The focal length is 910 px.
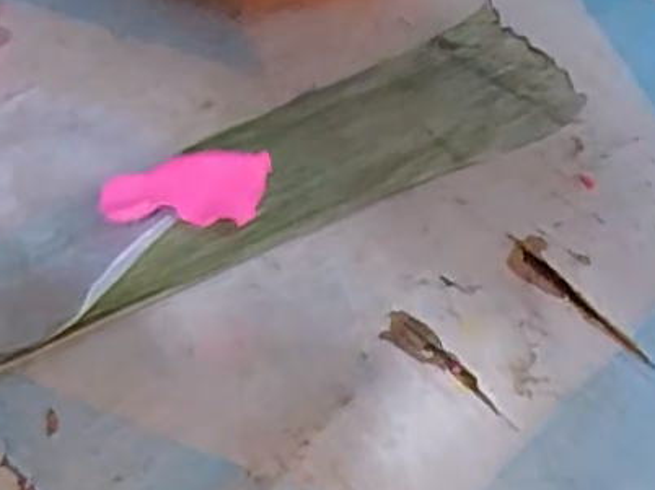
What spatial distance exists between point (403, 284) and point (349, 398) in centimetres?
6.4

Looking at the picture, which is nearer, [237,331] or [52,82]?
[237,331]

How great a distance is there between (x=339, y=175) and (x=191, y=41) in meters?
0.124

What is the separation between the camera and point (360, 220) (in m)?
0.438

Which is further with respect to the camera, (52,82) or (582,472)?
(52,82)

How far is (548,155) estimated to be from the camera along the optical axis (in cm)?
46.8

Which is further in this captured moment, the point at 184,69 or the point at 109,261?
the point at 184,69

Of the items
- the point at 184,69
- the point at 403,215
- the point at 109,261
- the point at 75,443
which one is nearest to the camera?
the point at 75,443

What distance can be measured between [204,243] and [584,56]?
24.9 cm

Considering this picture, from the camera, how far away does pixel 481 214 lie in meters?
0.445

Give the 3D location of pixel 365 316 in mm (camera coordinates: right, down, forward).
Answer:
(17, 32, 407)

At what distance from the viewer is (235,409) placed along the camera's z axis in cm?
37.3

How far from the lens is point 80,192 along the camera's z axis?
1.376 ft

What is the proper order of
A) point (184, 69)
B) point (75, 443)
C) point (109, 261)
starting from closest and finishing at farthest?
point (75, 443) < point (109, 261) < point (184, 69)

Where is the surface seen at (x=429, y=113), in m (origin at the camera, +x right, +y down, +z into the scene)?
(0.054, -0.071, 0.480)

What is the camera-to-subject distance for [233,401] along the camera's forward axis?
1.233 ft

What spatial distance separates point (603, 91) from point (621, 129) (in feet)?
0.087

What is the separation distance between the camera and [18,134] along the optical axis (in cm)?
44.3

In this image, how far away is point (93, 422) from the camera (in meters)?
0.363

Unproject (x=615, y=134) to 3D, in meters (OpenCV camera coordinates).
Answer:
(0.153, -0.059, 0.481)

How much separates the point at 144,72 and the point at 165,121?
40mm

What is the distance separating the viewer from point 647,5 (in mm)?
546
